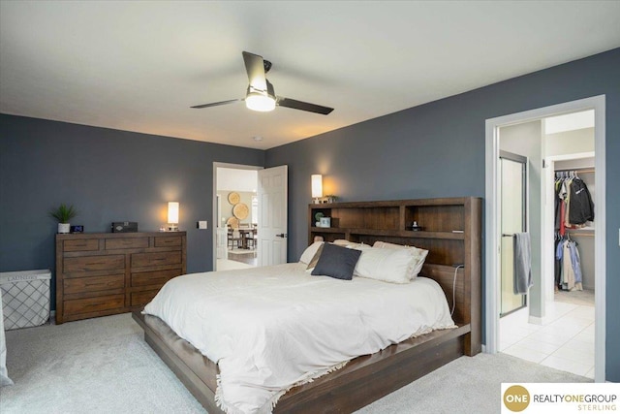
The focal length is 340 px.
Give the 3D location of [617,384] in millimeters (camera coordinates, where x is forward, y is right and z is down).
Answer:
(2441, 2191, 1263)

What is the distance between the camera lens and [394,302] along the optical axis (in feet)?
8.89

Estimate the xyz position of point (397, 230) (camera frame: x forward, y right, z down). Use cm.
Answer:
(376, 96, 25)

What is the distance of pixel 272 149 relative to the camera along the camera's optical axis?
20.2ft

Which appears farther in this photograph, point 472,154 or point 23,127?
point 23,127

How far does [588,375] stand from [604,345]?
1.26 ft

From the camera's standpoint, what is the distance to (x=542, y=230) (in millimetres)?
4199

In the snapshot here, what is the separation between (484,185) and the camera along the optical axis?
3285 millimetres

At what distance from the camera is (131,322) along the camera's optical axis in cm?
414

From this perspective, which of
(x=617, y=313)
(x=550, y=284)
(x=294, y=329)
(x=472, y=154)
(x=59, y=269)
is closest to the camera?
(x=294, y=329)

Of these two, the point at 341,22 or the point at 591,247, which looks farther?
the point at 591,247

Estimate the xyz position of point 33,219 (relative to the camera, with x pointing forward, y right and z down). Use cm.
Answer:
(432, -348, 16)

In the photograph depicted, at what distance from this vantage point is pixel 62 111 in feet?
13.1

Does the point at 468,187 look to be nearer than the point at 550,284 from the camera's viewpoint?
Yes

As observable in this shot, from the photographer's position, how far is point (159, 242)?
476 cm

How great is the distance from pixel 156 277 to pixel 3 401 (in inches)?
94.9

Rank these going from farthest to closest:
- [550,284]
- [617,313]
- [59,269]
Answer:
[550,284]
[59,269]
[617,313]

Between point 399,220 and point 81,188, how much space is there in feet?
13.8

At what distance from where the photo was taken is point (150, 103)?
12.2 feet

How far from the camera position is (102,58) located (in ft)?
8.71

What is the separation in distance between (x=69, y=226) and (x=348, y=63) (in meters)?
4.06

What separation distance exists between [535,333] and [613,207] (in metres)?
1.94

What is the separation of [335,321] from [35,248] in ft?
13.7
